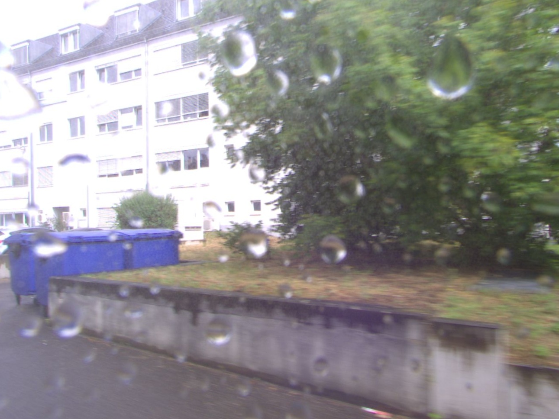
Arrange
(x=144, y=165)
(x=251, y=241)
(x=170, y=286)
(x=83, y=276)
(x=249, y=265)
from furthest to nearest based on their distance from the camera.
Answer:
(x=144, y=165), (x=251, y=241), (x=249, y=265), (x=83, y=276), (x=170, y=286)

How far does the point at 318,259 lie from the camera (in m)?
8.04

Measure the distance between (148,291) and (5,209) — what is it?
115 ft

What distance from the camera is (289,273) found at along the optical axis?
20.0 ft

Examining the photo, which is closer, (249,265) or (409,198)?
(409,198)

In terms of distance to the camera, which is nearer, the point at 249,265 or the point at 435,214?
the point at 435,214

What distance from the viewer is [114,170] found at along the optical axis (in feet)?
92.8

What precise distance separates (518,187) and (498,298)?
1378mm

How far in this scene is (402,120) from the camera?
5.43 meters

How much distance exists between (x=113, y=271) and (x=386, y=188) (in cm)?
445

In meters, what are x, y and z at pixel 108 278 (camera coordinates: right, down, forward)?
(-2.39, 0.93, 5.92)

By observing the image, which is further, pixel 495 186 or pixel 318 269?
pixel 318 269

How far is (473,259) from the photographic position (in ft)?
23.0

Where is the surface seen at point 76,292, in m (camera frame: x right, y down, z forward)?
(-2.76, 1.09, 5.78)

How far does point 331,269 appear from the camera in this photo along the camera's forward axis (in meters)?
6.48

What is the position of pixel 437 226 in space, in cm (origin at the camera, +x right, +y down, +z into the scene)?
(223, 23, 596)

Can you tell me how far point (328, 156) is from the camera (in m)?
8.19

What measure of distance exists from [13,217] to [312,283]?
35299 mm

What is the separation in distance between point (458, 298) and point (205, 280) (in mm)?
3009

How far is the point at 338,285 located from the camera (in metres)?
5.00

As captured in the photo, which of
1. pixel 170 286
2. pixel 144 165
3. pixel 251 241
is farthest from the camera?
pixel 144 165

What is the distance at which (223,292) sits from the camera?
4.49m

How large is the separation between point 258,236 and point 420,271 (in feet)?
10.7
